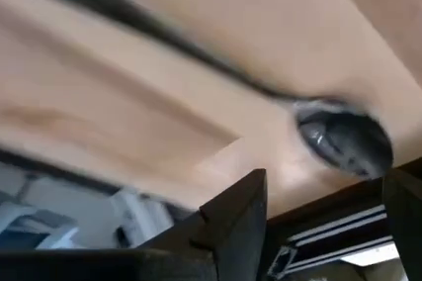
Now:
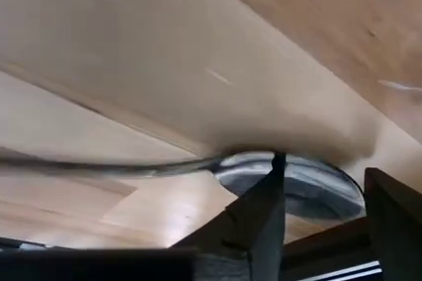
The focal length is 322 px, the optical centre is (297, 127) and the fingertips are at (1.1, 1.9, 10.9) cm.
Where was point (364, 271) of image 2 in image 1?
[377, 214]
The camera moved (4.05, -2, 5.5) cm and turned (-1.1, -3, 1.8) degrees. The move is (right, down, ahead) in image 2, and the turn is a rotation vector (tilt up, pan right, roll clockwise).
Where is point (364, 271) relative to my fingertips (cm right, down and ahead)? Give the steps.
Same point in image 1: (377, 214)
Lens distortion: small
Corrected for the turn = (377, 214) rotated by (1.1, 3, -1.8) degrees = (397, 206)
Disparity in y = 206 − 271 = -65 px
Pixels from centre = 206 − 127 = 79 px
Depth = (focal length × move down − pixels from centre × move ahead) / disparity = (322 × (-2) − 79 × 5.5) / (-65) = (-644 − 434.5) / (-65) = -1078.5 / (-65) = 16.6 cm
Right of the camera = (x − centre x) × depth / focal length = (364 − 297) × 16.6 / 322 = 3.5 cm
Down from the camera = (y − centre y) × depth / focal length = (271 − 127) × 16.6 / 322 = 7.4 cm
Offset = (right, down, depth) − fingertips = (3.5, 7.4, 16.6) − (1.1, 1.9, 10.9) = (2.4, 5.5, 5.7) cm
Is that point where the fingertips would close? no
